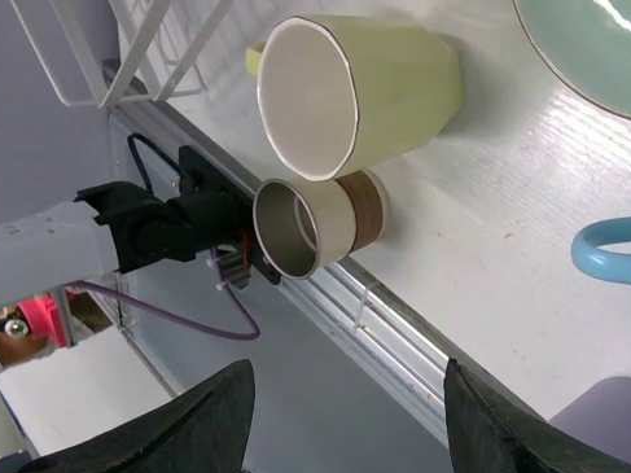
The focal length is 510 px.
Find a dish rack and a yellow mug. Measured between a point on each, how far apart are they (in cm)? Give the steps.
Dish rack: pixel (140, 31), depth: about 36.8 cm
Yellow mug: pixel (356, 91), depth: about 24.7 cm
Offset in the image plane: about 18.6 cm
Depth offset = 36.8 - 24.7 = 12.1 cm
Straight-line distance = sqrt(offset in the image plane^2 + depth offset^2) = sqrt(18.6^2 + 12.1^2) = 22.2 cm
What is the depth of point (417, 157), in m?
0.374
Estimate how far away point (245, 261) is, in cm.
57.8
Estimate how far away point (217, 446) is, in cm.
11.1
